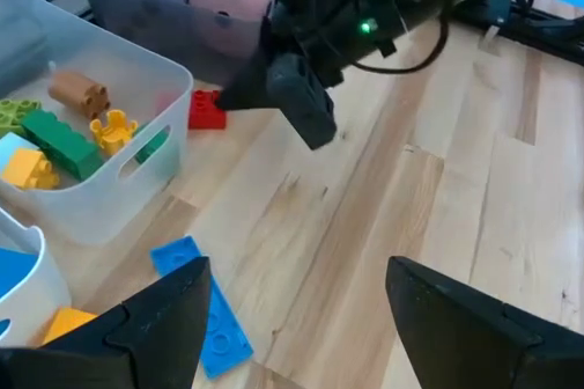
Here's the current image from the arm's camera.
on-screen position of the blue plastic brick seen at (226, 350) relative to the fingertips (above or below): Below.
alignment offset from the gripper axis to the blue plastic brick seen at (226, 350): 1.6 inches left, 4.5 inches down.
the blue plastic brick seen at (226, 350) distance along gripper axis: 4.0 inches.
